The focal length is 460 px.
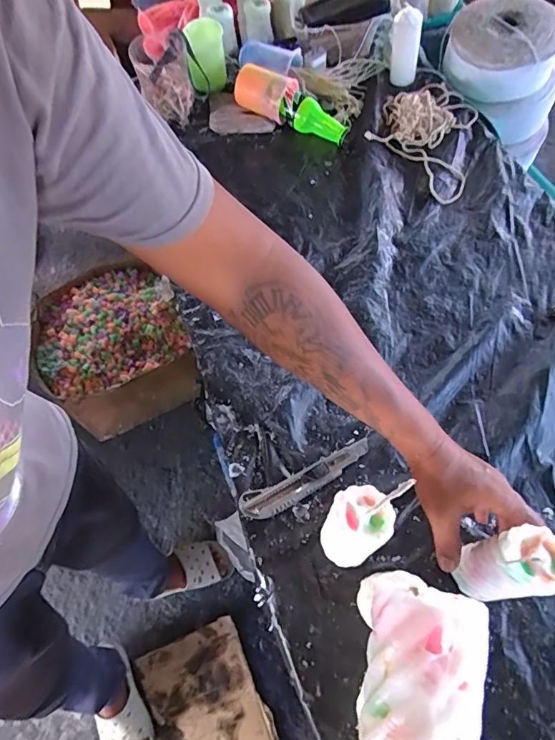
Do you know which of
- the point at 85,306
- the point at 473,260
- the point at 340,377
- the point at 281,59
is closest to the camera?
the point at 340,377

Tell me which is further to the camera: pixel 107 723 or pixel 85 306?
pixel 85 306

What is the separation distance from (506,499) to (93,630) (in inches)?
42.64

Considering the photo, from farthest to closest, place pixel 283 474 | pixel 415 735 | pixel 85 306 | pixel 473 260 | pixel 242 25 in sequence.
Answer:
pixel 85 306
pixel 242 25
pixel 473 260
pixel 283 474
pixel 415 735

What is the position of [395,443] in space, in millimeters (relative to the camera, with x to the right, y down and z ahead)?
(109, 67, 424)

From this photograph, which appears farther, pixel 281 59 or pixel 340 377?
pixel 281 59

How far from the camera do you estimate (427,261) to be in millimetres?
670

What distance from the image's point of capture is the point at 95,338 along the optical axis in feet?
4.050

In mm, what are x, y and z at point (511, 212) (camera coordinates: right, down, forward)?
(357, -240, 704)

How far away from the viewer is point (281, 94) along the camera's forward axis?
773 millimetres

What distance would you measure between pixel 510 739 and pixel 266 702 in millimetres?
791

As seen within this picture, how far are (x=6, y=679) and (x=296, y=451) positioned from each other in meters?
0.450

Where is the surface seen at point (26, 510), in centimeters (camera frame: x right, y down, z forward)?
(-27.4, 15.3, 50.3)

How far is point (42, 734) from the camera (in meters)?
1.024

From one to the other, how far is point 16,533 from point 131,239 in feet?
1.232

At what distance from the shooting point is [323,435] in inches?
22.16

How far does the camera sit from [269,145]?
80.9cm

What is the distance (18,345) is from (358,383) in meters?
0.263

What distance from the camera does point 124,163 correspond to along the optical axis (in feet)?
0.872

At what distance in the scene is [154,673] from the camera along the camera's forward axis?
1.063 meters

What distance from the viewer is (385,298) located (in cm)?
64.4

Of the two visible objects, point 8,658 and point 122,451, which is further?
point 122,451

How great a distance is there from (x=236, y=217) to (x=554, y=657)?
1.632 feet
